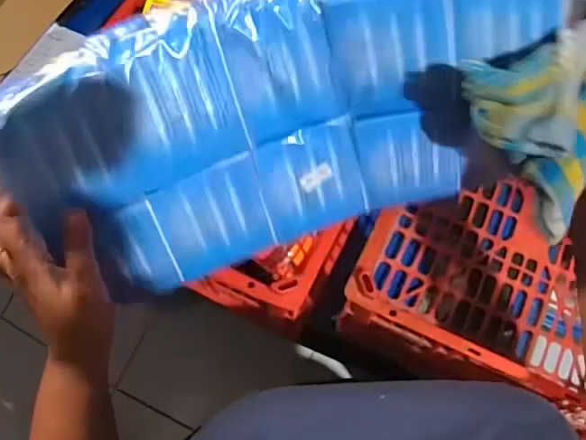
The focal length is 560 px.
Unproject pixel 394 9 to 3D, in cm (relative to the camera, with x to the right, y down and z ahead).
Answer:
(6.5, -13.0, 32.6)

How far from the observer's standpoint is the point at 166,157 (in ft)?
1.169

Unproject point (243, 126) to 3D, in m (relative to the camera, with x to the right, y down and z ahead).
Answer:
(-0.033, -0.064, 0.373)

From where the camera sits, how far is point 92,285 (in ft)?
1.104

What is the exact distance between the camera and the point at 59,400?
0.343m

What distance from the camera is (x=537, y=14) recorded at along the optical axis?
31.9 cm

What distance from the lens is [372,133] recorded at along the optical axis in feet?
1.313

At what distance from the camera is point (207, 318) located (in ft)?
4.066

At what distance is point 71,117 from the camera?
316 millimetres

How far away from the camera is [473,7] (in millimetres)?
322

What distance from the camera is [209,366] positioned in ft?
4.088
